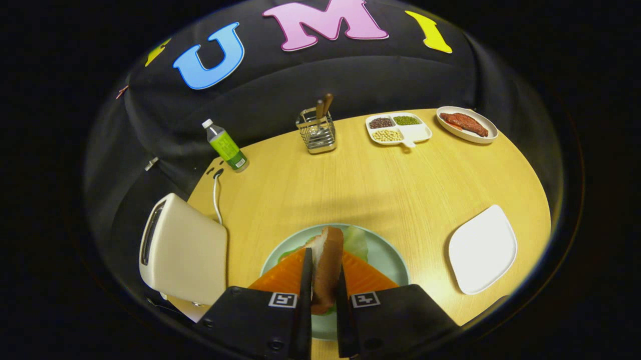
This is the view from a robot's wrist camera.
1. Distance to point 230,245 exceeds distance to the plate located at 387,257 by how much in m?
0.083 metres
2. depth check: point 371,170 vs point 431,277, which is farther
point 371,170
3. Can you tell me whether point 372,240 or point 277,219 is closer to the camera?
point 372,240
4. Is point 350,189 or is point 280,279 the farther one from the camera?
point 350,189
